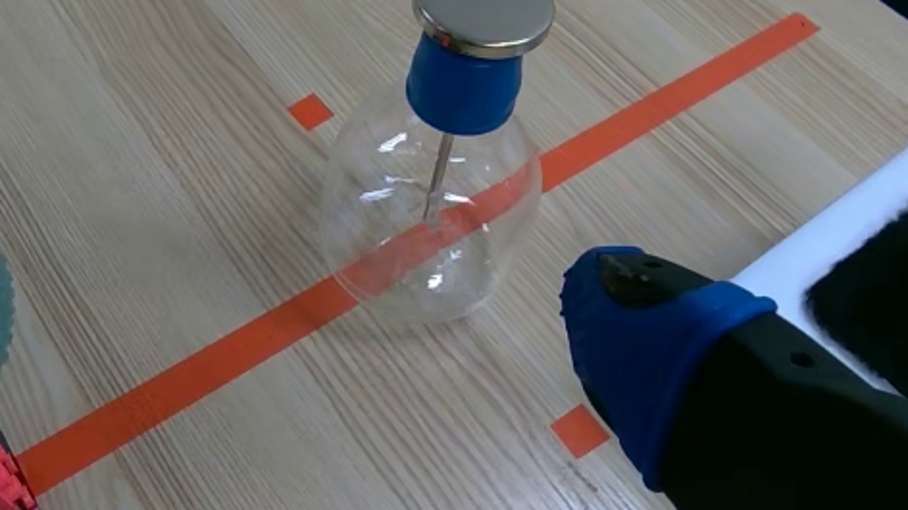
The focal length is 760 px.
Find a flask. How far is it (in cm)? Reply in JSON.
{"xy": [431, 191], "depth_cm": 28.4}
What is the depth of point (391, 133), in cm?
29.1
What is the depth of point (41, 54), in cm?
42.1
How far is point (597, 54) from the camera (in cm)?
45.6
